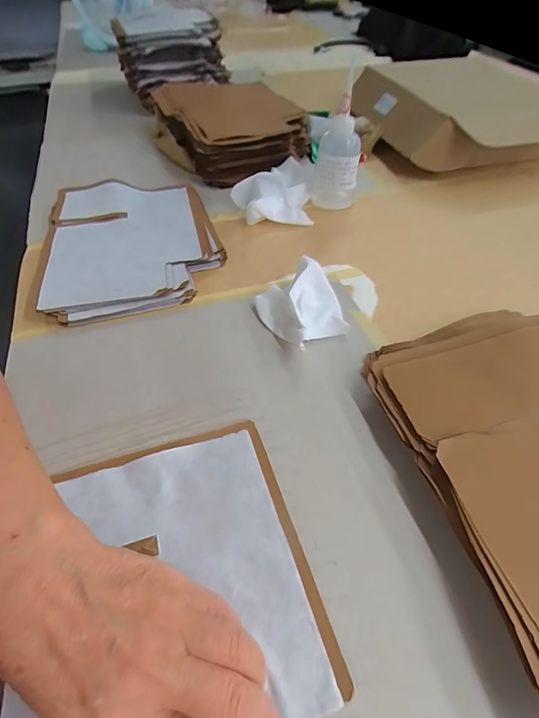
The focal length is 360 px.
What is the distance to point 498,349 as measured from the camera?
1.044 ft

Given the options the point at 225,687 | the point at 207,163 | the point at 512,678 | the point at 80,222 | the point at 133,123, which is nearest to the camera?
the point at 225,687

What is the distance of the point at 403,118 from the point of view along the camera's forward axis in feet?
2.008

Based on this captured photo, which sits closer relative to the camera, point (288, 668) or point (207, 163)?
point (288, 668)

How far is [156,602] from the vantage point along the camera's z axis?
184 mm

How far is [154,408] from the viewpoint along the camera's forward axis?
32.3 cm

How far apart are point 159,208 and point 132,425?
0.328m

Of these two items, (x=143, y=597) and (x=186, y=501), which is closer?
(x=143, y=597)

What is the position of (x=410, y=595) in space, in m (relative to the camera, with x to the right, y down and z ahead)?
(0.095, 0.160, 0.243)

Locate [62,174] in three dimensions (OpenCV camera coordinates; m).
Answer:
(-0.505, -0.450, 0.880)

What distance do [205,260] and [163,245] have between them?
5.8 cm

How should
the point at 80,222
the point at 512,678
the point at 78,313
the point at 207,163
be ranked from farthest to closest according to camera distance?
the point at 207,163
the point at 80,222
the point at 78,313
the point at 512,678

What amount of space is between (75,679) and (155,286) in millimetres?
331

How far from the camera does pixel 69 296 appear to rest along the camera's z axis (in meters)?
0.386

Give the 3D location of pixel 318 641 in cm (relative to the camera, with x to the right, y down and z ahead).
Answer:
(3.1, 17.6, 22.5)

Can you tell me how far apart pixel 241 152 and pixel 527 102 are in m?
0.595

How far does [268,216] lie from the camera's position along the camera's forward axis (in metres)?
0.506

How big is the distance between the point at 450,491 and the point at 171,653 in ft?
0.649

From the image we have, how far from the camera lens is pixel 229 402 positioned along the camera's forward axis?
0.331 m

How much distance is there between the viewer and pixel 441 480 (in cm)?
26.0

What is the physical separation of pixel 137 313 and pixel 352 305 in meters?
0.240

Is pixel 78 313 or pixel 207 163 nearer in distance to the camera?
pixel 78 313

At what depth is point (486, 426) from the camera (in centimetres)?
28.0
